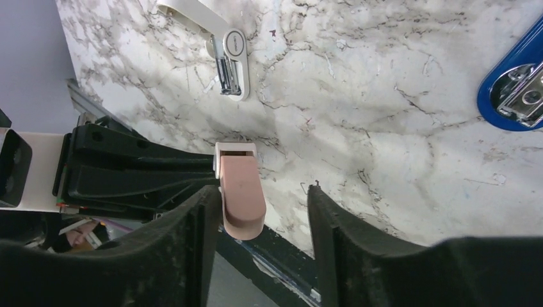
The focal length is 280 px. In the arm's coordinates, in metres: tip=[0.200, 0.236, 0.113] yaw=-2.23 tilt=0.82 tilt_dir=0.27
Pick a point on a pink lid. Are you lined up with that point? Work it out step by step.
Pink lid: pixel (242, 192)
Going straight down, the gripper lands at: (349, 138)
Gap right in the image ≈ -0.014 m
Gap up in the image ≈ -0.006 m
Image right, in the arm's axes = (cos(yaw), sin(yaw)) = (cos(-2.23), sin(-2.23)) = (-0.612, -0.790)
Image up, in the arm's axes = (-sin(yaw), cos(yaw)) = (0.790, -0.612)
Move = gap right × image right + gap up × image up = -0.014 × (-0.612, -0.790) + (-0.006) × (0.790, -0.612) = (0.004, 0.015) m
New position = tip + move = (0.200, 0.236) + (0.004, 0.015) = (0.204, 0.251) m
Length of the move = √(0.004² + 0.015²) = 0.016 m
Lined up (within 0.02 m)? 0.016 < 0.02, so yes
